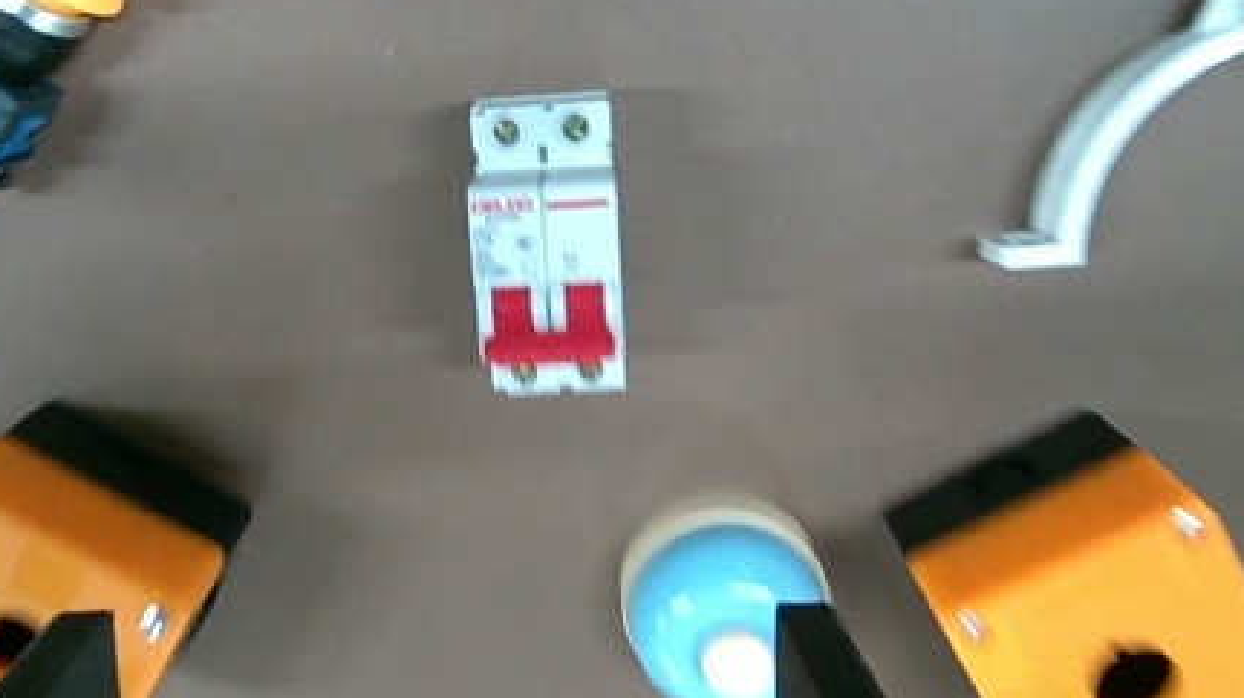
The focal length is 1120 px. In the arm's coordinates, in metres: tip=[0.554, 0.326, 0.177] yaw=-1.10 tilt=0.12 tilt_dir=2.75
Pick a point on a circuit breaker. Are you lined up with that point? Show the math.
Circuit breaker: pixel (544, 194)
Where the gripper would land: (515, 371)
Error right in the picture ≈ 0.007 m
Error up in the picture ≈ 0.045 m
Picture right, in the arm's axes = (cos(yaw), sin(yaw)) = (cos(-1.10), sin(-1.10)) = (0.454, -0.891)
Picture up, in the arm's axes = (-sin(yaw), cos(yaw)) = (0.891, 0.454)
Move = error right × picture right + error up × picture up = 0.007 × (0.454, -0.891) + 0.045 × (0.891, 0.454) = (0.043, 0.014) m
Goal = tip + move = (0.554, 0.326) + (0.043, 0.014) = (0.597, 0.340) m
Distance to move = √(0.043² + 0.014²) = 0.045 m
Lined up (within 0.02 m)? 0.045 ≥ 0.02, so no
